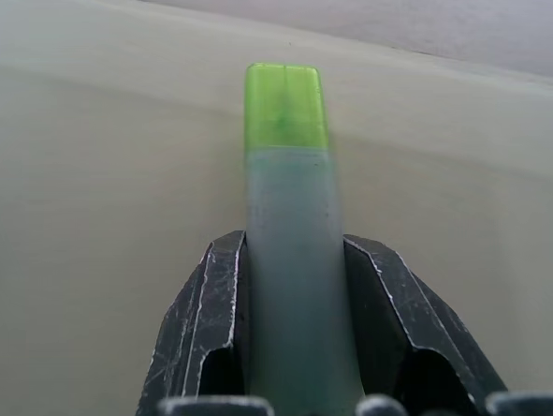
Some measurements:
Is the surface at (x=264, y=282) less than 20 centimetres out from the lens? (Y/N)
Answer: Y
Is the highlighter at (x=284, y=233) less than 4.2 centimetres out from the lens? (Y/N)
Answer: N
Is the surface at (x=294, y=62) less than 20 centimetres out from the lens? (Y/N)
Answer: Y
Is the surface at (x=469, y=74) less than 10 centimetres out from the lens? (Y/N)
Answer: N
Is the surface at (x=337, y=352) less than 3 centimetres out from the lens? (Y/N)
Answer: N
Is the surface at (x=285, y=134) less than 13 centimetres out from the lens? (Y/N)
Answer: Y
